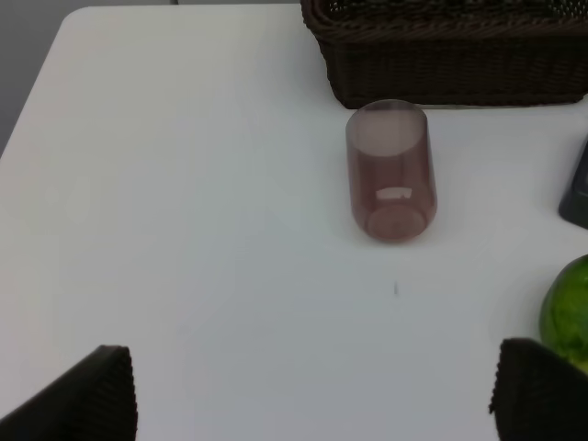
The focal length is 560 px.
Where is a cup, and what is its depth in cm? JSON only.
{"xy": [388, 171], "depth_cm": 39.6}
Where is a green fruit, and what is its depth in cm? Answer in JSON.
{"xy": [569, 313], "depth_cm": 33.4}
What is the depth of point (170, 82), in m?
0.55
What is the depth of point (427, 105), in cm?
51.5
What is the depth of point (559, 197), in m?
0.45
